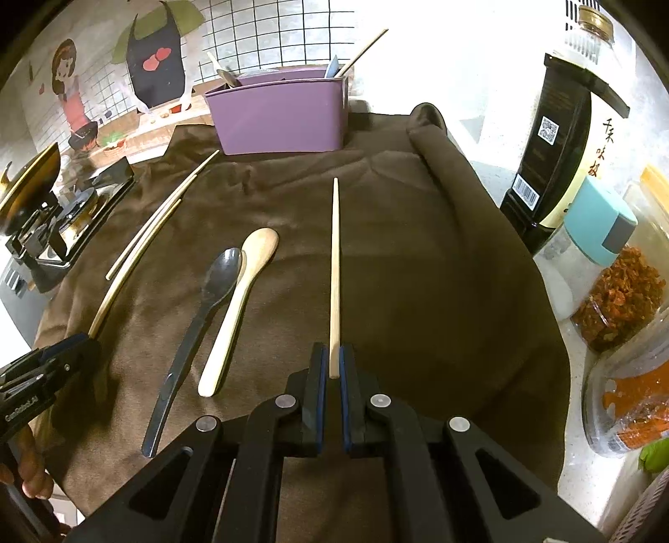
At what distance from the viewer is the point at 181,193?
0.870 feet

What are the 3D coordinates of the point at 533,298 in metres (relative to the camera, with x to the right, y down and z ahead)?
(0.126, 0.009, 0.125)

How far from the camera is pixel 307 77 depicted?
0.272 m

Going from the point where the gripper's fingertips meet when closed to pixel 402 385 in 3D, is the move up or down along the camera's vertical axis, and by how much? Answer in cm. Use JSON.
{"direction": "down", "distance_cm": 2.2}

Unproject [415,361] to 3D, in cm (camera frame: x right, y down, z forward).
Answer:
(4.9, 4.7, 14.3)

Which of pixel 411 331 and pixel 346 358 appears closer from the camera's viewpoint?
pixel 346 358

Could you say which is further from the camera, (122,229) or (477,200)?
(122,229)

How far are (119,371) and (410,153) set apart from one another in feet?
1.219

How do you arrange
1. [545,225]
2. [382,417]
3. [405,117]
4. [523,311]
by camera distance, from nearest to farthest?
1. [382,417]
2. [523,311]
3. [545,225]
4. [405,117]

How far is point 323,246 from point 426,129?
0.210m

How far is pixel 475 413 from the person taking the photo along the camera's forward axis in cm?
11.4

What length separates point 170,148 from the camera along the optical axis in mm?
350

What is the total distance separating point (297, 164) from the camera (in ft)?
0.916

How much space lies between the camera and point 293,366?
0.477ft

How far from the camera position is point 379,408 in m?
0.071

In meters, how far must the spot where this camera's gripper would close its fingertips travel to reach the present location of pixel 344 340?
0.027

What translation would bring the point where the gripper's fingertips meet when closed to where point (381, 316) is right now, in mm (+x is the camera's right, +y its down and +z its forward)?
(30, -15, 35)

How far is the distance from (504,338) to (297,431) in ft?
0.436

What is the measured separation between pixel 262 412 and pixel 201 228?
21.4cm

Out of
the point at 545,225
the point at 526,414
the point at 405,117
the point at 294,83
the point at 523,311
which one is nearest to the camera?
the point at 526,414

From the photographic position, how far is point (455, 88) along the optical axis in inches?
10.19

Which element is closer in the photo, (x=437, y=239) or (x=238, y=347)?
(x=238, y=347)

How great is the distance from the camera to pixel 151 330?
160 mm

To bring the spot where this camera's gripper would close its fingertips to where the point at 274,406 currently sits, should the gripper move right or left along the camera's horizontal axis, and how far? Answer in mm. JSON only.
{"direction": "left", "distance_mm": 19}

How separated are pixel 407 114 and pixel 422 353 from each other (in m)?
0.390

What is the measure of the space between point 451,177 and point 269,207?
17.6cm

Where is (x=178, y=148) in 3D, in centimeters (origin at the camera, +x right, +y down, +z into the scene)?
(-26.7, -23.3, 34.2)
